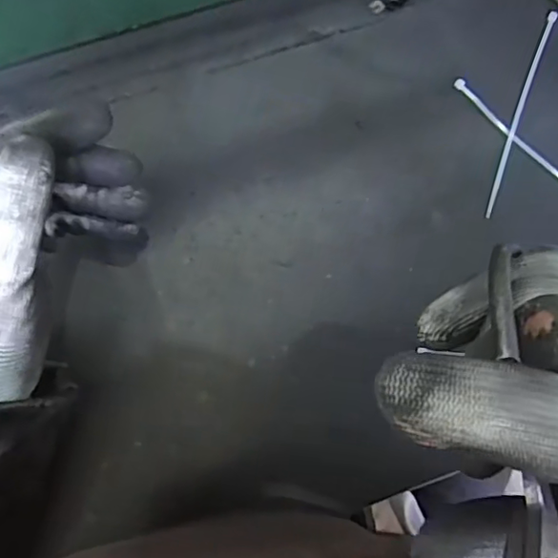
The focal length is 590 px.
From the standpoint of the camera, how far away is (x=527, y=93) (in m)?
0.40

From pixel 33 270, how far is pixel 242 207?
158mm

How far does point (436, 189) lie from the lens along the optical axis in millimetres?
395

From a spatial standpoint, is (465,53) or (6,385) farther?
(465,53)

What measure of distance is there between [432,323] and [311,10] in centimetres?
28.2

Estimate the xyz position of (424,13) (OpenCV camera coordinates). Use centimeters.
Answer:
(9.8, -17.8, 39.2)

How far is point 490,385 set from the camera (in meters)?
0.12

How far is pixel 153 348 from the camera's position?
0.38 m

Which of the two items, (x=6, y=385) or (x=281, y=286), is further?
(x=281, y=286)

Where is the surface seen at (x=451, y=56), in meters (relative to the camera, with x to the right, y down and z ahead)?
(0.117, -0.150, 0.396)

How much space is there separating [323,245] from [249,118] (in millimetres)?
97

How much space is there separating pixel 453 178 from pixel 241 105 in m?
0.15

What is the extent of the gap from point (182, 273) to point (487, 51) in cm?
25.6

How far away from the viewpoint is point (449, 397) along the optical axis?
11.3 centimetres

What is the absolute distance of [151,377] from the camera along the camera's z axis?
14.84 inches

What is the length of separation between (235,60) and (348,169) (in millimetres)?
104

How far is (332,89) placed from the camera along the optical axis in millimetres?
389

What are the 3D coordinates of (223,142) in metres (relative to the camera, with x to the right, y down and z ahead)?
(-0.036, -0.089, 0.387)

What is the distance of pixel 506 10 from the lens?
400 mm

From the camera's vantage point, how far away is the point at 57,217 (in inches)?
12.49
